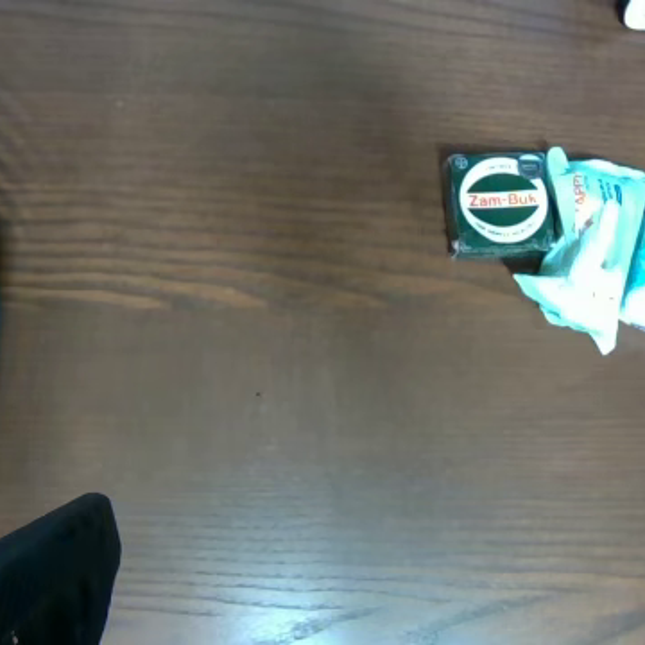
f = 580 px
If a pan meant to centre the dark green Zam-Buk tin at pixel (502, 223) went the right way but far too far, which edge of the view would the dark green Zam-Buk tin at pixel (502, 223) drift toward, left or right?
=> left
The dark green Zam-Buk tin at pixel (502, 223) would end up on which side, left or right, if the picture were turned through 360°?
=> right
